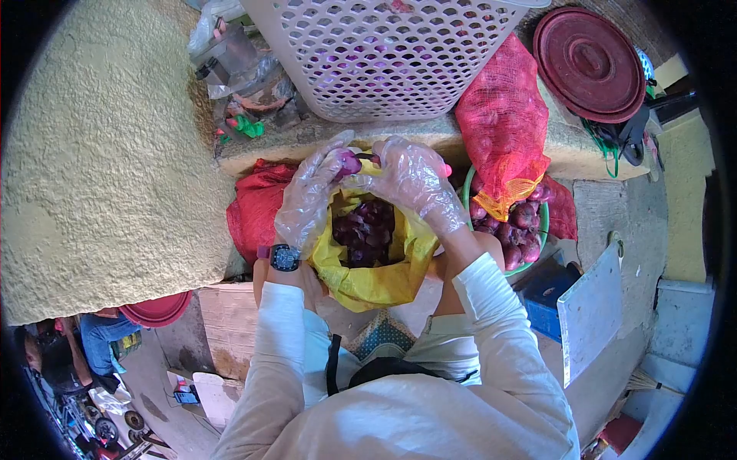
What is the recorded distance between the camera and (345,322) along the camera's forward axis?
33.63 inches

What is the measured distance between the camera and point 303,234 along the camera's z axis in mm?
310

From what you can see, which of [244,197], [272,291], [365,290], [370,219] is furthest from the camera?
[370,219]

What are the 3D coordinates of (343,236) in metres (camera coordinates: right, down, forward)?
(-0.049, 0.016, 0.711)

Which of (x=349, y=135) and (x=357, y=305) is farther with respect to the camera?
(x=357, y=305)

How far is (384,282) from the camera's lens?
51.8 cm

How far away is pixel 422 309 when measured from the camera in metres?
0.82

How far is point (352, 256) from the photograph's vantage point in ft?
2.29

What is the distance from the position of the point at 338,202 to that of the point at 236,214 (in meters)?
0.31

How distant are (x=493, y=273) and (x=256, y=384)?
1.190 ft

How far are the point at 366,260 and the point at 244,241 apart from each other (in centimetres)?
36.8

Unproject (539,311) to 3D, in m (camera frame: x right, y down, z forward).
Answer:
(0.723, 0.327, 0.711)

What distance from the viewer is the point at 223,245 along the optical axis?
1.956ft

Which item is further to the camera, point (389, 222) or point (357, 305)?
point (389, 222)

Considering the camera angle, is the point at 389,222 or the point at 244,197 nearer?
the point at 244,197

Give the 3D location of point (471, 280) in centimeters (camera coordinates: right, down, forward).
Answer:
(15.9, 7.1, 30.6)

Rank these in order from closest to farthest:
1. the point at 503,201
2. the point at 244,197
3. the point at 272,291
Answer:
1. the point at 272,291
2. the point at 503,201
3. the point at 244,197

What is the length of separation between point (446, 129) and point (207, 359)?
4.448 feet

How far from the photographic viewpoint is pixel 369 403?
23.3 centimetres

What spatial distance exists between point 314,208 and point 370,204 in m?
0.36

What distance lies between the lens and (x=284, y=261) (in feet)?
1.08

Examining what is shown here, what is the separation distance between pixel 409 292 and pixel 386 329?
111 millimetres

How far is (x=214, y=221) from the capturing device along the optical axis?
557mm
